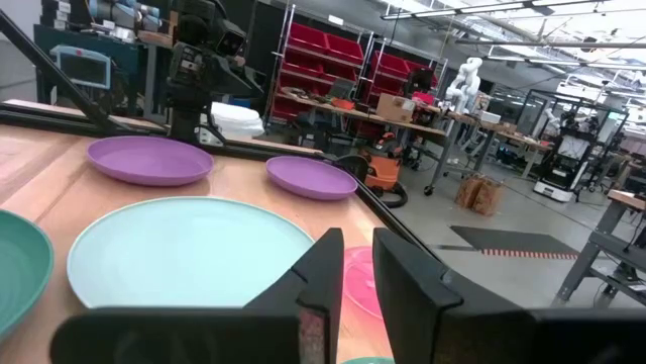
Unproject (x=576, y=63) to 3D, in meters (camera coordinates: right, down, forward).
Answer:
(4.193, -2.001, 5.372)

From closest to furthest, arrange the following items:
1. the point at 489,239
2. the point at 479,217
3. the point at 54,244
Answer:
the point at 54,244 < the point at 489,239 < the point at 479,217

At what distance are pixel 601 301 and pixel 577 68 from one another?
15.190 ft

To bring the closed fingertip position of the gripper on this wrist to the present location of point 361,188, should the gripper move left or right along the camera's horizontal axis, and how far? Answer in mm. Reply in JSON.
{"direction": "right", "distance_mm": 71}

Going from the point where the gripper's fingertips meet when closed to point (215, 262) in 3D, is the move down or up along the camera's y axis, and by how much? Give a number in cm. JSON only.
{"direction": "down", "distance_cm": 6.8}

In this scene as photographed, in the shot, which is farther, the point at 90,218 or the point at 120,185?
the point at 120,185

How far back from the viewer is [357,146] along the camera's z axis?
12.100ft

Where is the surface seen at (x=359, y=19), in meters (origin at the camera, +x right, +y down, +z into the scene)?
(0.517, -2.358, 4.686)

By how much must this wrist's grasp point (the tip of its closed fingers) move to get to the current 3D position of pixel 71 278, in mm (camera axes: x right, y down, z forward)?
(-225, 61, 166)

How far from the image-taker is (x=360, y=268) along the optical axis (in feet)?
1.461

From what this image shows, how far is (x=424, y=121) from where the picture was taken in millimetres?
3949

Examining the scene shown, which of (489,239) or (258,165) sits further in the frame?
(489,239)

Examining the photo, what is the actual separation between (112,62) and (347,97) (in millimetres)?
2327

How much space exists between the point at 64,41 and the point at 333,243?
3005 millimetres

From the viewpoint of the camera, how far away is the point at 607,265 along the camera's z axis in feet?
8.499

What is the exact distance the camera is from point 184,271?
1.099ft

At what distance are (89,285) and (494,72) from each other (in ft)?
21.489

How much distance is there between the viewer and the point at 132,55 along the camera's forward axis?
8.168 ft

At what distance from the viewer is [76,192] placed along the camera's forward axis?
0.438 metres

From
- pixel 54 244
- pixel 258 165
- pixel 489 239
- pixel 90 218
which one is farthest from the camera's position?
pixel 489 239

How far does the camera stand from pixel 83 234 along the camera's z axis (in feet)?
1.091

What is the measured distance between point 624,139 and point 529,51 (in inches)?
79.68

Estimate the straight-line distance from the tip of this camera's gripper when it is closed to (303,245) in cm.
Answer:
33.6

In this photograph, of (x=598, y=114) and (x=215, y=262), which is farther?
(x=598, y=114)

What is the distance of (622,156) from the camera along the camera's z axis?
5.134m

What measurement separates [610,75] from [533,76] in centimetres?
111.8

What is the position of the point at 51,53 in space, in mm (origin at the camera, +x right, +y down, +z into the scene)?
(-1847, -889, 2203)
